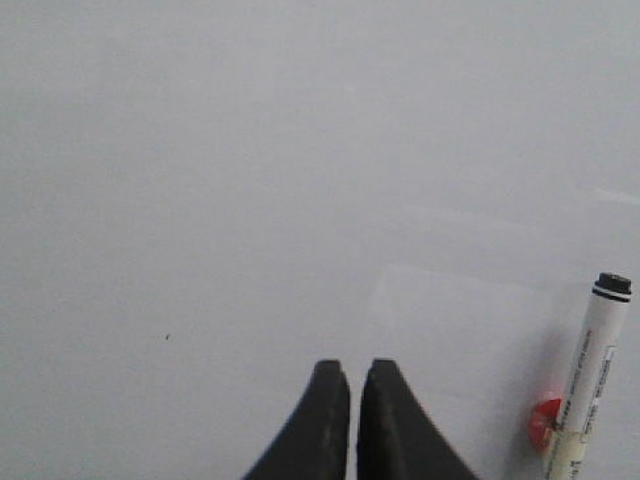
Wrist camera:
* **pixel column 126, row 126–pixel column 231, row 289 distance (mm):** 90
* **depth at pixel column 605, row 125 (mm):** 302
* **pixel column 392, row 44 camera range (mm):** 293
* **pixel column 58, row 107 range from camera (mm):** 301
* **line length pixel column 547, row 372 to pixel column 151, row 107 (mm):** 234
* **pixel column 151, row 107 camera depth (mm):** 301
